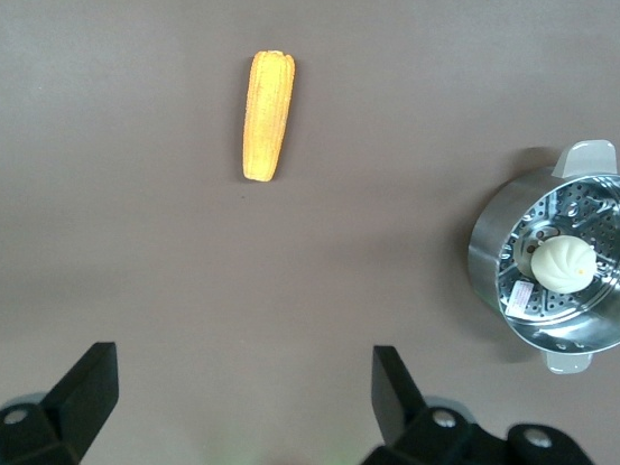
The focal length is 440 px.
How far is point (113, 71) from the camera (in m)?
0.532
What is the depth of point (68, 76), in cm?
53.1
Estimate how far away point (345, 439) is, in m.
0.666
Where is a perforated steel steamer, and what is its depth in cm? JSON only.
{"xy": [580, 198], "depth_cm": 57.8}
